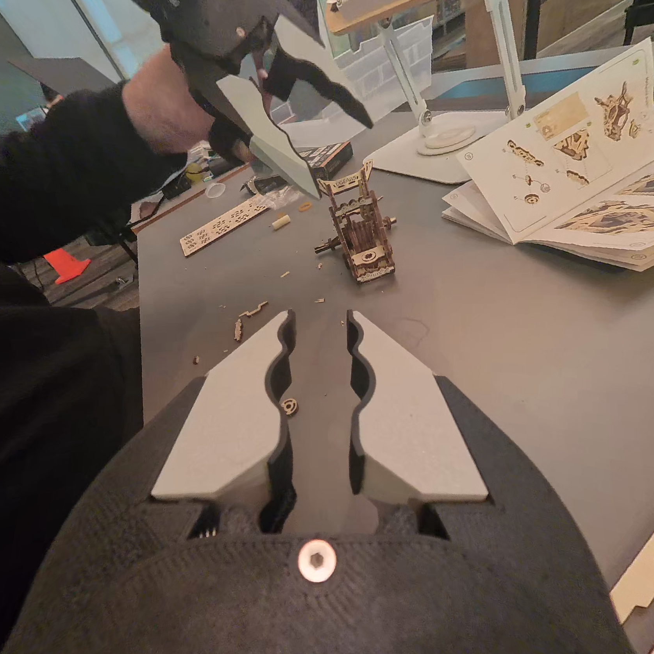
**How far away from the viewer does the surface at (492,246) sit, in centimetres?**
~26.7 cm

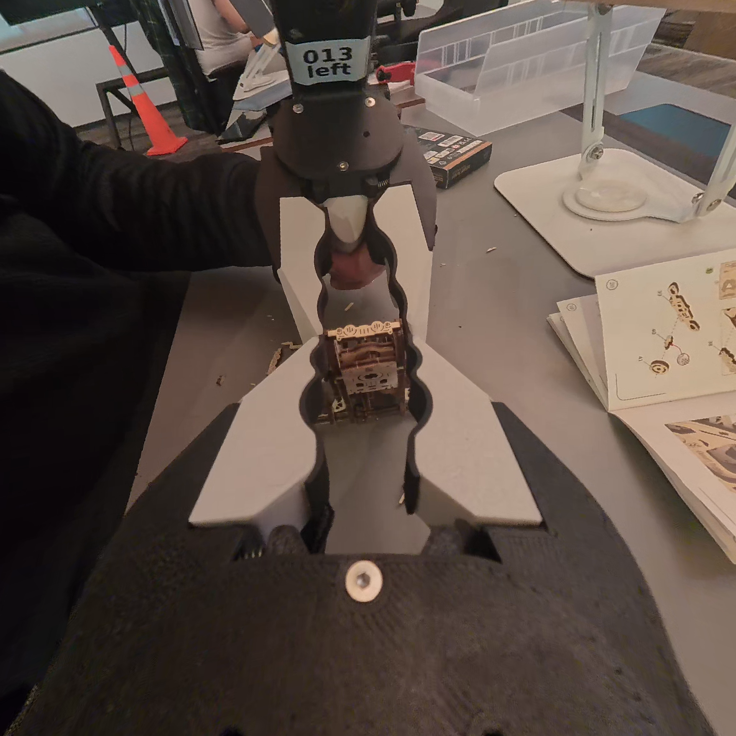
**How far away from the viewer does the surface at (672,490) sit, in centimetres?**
~17.1 cm

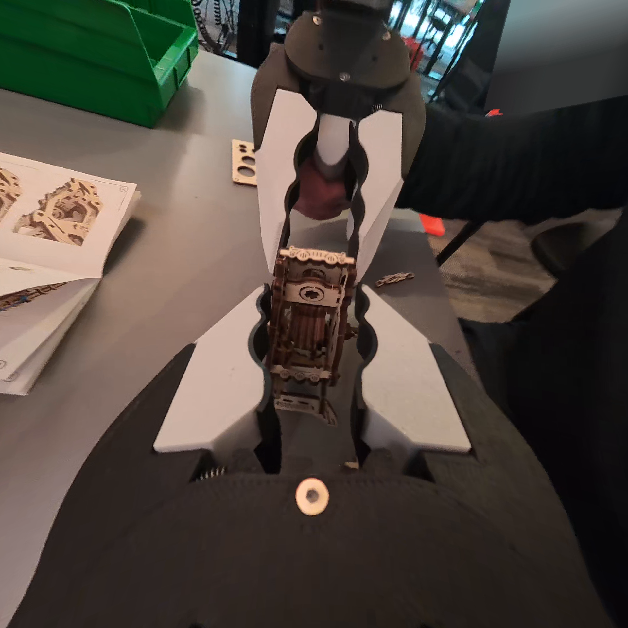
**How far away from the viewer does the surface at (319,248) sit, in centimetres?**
~28.6 cm

